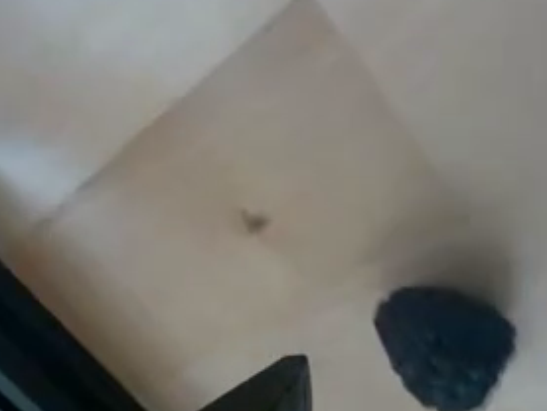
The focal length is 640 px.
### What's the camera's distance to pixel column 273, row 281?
0.141 m

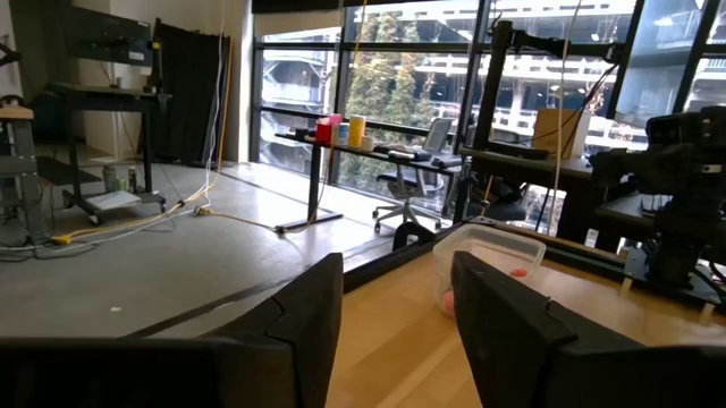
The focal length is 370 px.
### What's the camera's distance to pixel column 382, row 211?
3.541 m

